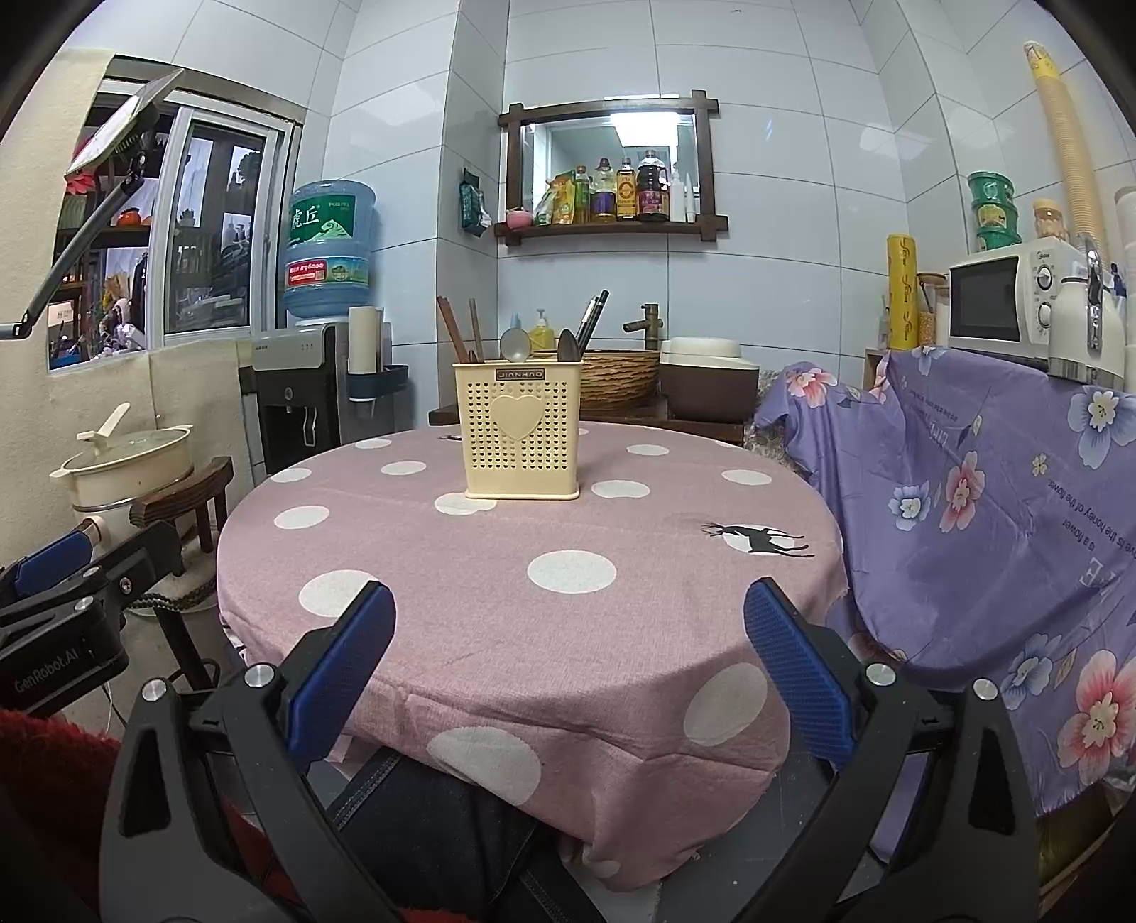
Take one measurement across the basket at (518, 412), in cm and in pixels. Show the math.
Actual size ≈ 13.0 cm
Opposite edges: (461, 428), (578, 430)
Size in the image = √((578 − 461)² + (430 − 428)²) = 117 px
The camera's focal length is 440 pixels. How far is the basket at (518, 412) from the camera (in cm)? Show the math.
Depth = focal length × actual size / size in the image = 440 × 13.0 / 117 = 48.9 cm
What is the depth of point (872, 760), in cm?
4.3
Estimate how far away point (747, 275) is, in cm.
123.6
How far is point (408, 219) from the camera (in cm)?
105.6
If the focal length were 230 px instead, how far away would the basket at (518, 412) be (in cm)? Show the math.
Depth = focal length × actual size / size in the image = 230 × 13.0 / 117 = 25.6 cm
